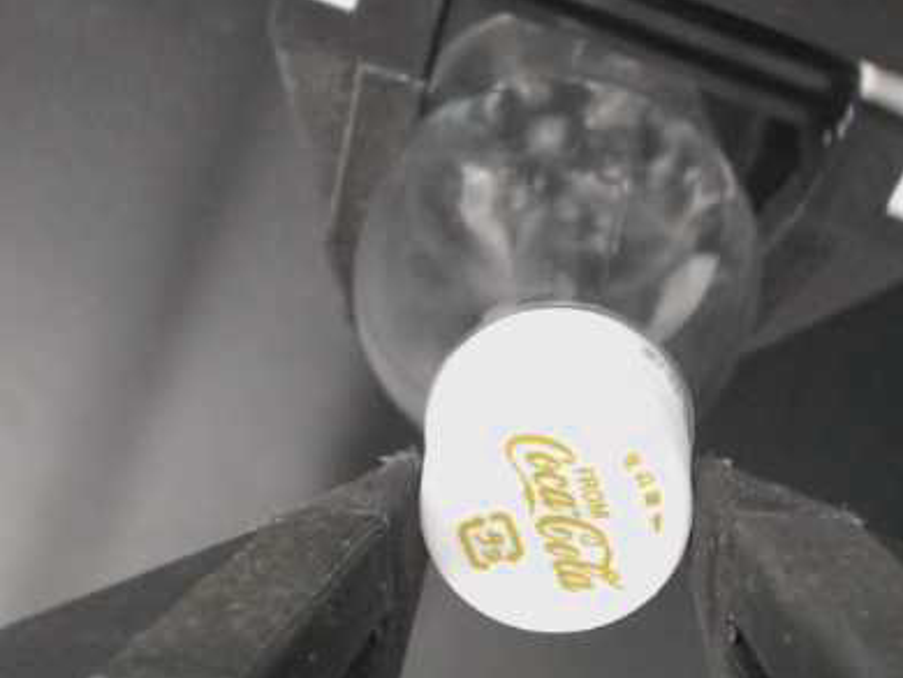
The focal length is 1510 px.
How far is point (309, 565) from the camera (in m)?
0.117
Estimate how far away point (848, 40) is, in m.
0.153
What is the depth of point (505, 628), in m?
0.399
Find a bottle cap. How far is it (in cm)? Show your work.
Position in the image: (554, 468)
Edges: (556, 301), (556, 632)
Span in pixels = 632 - 301 = 331 px
Actual span ≈ 3.9 cm
Depth = focal length · actual span / span in pixels = 1510 · 3.9 / 331 = 17.8 cm
